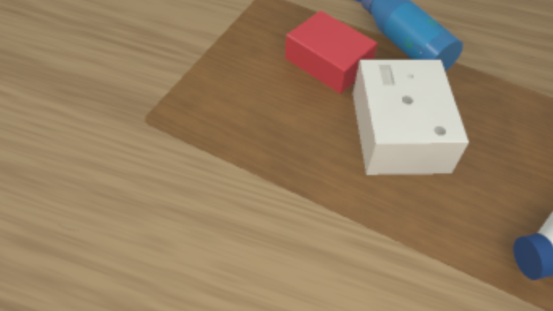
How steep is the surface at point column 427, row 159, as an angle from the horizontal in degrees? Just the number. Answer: 90
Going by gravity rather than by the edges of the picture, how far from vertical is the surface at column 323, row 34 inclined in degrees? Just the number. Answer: 90
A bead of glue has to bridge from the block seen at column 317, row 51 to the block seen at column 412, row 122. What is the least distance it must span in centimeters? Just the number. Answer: 0.8
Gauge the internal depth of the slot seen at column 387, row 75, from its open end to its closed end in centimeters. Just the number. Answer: 0.6
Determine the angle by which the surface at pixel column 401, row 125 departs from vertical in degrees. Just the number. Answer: 90
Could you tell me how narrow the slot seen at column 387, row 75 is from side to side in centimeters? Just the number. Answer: 1.1
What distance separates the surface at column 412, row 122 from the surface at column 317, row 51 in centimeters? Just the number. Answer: 11.8
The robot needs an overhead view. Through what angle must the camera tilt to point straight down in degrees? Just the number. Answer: 35
